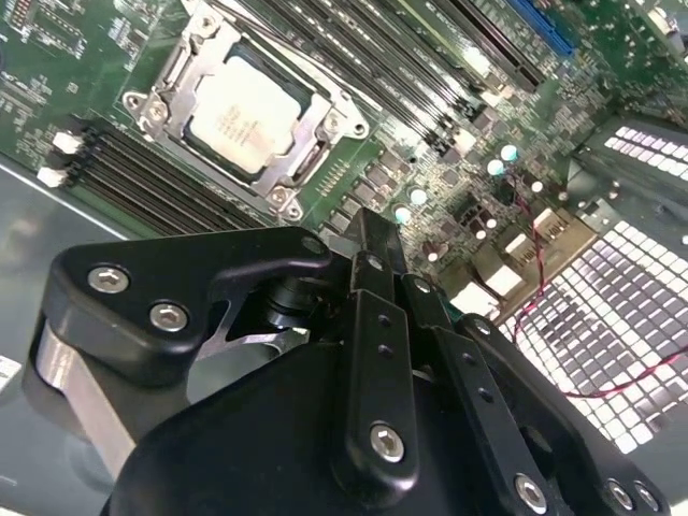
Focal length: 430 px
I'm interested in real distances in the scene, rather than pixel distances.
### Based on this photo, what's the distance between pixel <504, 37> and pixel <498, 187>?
The distance is about 73 millimetres.

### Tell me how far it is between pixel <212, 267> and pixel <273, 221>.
About 149 millimetres.

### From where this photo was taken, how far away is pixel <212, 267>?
It's about 87 millimetres away.

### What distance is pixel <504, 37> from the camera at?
191 millimetres from the camera.

